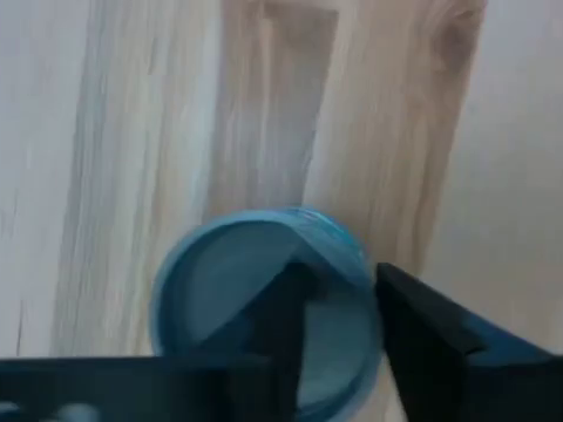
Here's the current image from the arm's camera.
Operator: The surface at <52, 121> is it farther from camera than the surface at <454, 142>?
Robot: Yes.
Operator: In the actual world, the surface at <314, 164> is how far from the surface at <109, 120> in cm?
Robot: 7.7
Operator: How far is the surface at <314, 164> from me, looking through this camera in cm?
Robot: 12.8
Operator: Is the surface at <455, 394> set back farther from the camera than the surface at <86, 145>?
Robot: No.
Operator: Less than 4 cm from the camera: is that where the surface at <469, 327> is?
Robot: No.
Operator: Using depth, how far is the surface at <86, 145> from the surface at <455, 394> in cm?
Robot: 14.3
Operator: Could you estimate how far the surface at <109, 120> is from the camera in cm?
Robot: 14.2
